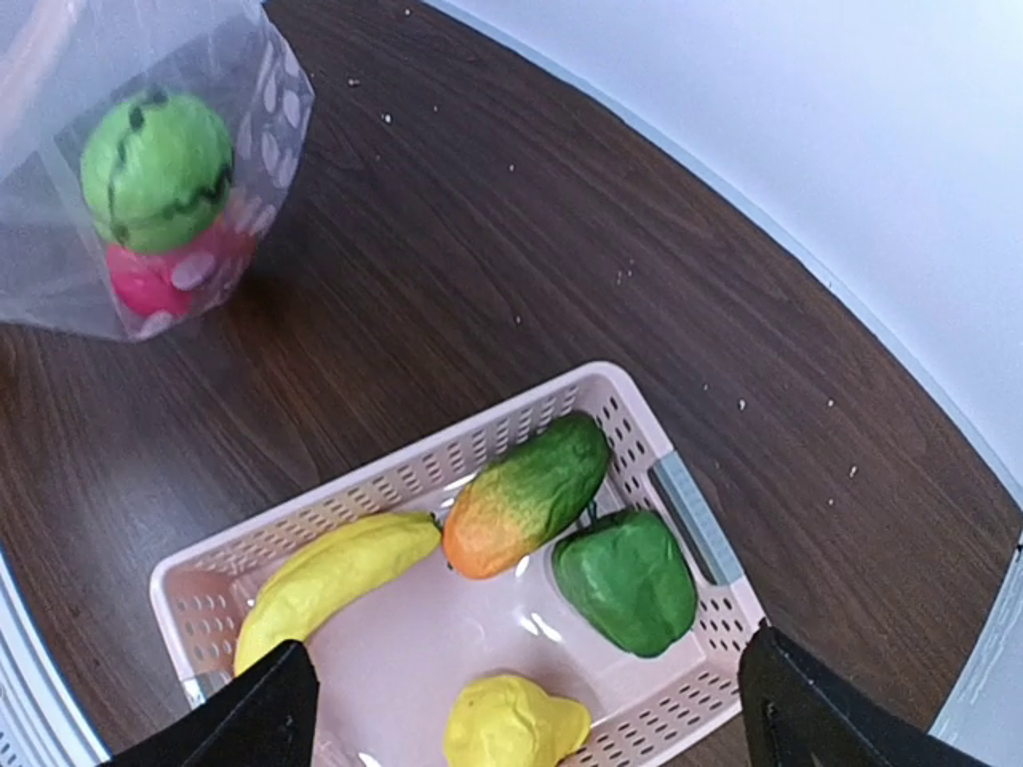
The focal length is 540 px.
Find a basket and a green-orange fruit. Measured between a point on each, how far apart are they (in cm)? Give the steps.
Basket: pixel (480, 425), depth ≈ 28.3 cm
Green-orange fruit: pixel (523, 496), depth ≈ 29.6 cm
Offset across the image ≈ 4.6 cm
Depth offset = 29.6 - 28.3 = 1.3 cm
Distance = √(offset across the image² + depth offset²) = √(4.6² + 1.3²) = 4.8 cm
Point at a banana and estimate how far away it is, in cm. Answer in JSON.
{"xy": [338, 577], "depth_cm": 26.1}
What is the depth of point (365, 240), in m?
0.42
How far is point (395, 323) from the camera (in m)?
0.39
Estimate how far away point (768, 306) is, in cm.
42.4
